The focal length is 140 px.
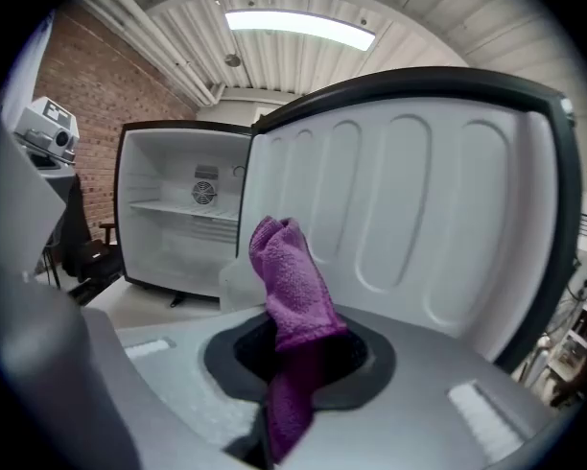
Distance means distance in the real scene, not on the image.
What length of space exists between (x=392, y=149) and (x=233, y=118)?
287.8 cm

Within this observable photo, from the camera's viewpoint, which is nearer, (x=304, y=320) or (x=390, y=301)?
(x=304, y=320)

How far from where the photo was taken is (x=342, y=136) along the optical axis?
0.121 metres

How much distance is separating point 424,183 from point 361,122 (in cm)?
7.9

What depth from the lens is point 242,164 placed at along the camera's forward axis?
451mm

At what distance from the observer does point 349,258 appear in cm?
12.4

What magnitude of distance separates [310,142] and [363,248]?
0.131 metres

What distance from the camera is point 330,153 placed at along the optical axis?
133mm

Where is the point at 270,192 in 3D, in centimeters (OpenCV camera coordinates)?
(-3.4, -6.3, 21.1)

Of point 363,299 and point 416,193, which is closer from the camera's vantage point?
point 416,193

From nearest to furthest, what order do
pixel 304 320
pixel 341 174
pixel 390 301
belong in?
pixel 304 320
pixel 390 301
pixel 341 174

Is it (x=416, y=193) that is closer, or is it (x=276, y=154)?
(x=416, y=193)

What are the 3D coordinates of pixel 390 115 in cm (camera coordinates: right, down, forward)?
(7.9, -9.9, 8.5)

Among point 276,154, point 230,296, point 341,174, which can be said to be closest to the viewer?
point 341,174

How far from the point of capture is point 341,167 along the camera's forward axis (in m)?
0.125

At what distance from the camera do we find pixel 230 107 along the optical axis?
6.256ft

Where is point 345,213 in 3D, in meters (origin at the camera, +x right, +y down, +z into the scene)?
(0.047, -0.020, 0.125)

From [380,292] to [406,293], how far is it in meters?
0.021

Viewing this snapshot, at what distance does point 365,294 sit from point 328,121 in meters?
0.178

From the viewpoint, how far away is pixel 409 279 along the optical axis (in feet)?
0.282

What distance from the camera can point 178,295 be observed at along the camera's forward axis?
34.5cm

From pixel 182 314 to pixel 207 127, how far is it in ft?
1.483

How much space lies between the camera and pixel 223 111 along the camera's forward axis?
191.6cm
